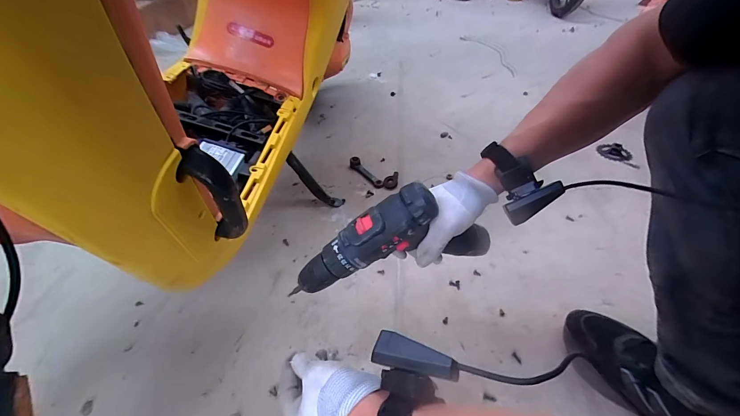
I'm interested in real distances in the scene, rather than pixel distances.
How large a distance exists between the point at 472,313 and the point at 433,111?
74.8 cm

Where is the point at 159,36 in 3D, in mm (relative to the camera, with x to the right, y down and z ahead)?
(-1049, -856, 1709)

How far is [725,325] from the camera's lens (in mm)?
329

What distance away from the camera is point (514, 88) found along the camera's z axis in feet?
4.191

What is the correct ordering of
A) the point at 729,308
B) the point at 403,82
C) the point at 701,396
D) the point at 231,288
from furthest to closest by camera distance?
1. the point at 403,82
2. the point at 231,288
3. the point at 701,396
4. the point at 729,308

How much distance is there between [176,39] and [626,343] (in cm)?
211.7

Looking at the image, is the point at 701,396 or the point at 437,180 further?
the point at 437,180

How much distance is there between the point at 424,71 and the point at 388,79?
17.0cm

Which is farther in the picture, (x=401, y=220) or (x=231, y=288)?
(x=231, y=288)

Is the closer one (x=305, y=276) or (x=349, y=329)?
(x=305, y=276)

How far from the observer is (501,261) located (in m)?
0.656

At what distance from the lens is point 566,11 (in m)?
2.033

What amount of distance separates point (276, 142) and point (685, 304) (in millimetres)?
576

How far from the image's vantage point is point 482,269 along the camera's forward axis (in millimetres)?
635

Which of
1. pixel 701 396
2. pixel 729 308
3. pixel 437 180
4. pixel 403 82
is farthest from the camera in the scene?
pixel 403 82

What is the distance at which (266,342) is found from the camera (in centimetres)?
54.0

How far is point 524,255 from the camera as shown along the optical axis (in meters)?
0.665

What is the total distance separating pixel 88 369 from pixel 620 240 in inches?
37.55

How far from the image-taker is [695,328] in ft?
1.159

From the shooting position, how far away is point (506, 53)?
1.559 metres

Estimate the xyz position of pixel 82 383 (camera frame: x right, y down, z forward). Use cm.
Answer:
(-41.5, 25.4, 49.6)

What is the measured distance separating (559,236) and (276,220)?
593 millimetres

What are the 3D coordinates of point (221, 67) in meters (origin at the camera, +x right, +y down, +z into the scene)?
(-0.280, -0.266, 0.649)
